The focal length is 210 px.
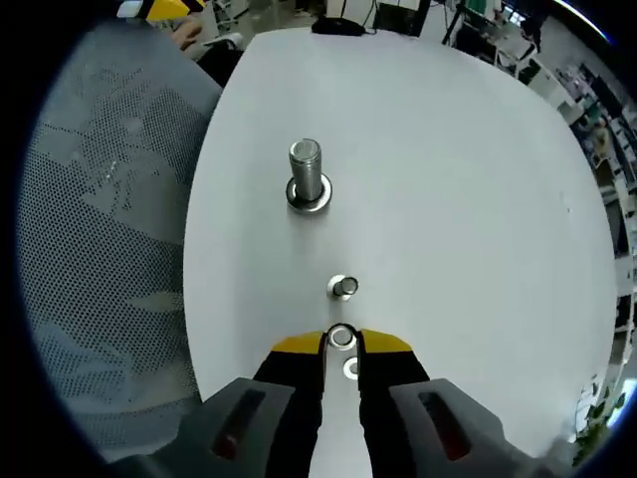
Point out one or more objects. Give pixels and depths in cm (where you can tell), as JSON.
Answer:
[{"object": "small steel washer", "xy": [342, 338]}, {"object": "large threaded stud", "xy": [308, 171], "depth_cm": 13.8}, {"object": "grey mesh chair", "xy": [100, 250]}, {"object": "white table", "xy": [448, 200], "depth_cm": 21.0}, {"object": "small short stud", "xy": [343, 288]}]

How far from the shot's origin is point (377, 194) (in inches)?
8.00

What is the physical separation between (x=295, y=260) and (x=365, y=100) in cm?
23.5

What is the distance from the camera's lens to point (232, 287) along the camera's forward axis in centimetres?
16.9

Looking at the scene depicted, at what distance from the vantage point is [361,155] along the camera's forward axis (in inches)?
8.45

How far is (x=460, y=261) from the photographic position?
19.2 cm

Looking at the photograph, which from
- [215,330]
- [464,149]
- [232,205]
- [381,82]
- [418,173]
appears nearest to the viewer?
[215,330]

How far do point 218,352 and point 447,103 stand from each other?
47.0cm

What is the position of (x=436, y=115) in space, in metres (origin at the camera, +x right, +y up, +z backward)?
(0.160, 0.190, -0.252)

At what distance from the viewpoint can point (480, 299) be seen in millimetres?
183

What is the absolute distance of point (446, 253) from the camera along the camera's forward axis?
19.3cm

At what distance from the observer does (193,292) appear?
0.535ft

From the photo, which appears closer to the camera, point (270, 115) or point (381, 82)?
point (270, 115)

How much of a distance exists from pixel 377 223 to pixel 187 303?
0.652 feet

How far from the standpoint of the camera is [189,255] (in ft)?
0.562

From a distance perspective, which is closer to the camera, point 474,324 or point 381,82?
point 474,324

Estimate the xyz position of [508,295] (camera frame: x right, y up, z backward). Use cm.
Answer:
(22.0, -7.0, -18.7)

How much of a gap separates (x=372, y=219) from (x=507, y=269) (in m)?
0.191
